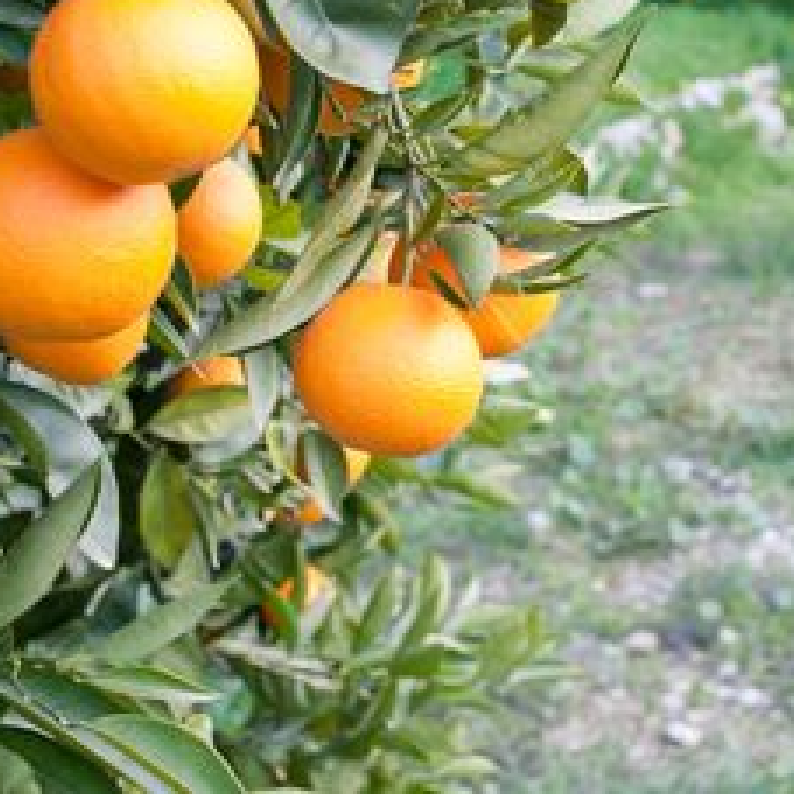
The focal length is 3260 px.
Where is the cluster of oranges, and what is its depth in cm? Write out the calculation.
Pixel: (127, 236)
Edges: (29, 89), (477, 397)
Span in the image = sqrt((477 - 29)**2 + (397 - 89)**2) = 544 px
Actual span ~ 18.4 cm
Distance = focal length * actual span / span in the image = 3260 * 18.4 / 544 = 110.3 cm
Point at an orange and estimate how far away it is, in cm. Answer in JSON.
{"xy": [54, 243], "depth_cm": 109.3}
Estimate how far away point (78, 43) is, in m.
1.054
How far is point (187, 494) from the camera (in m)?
1.627
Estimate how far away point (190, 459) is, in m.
1.646
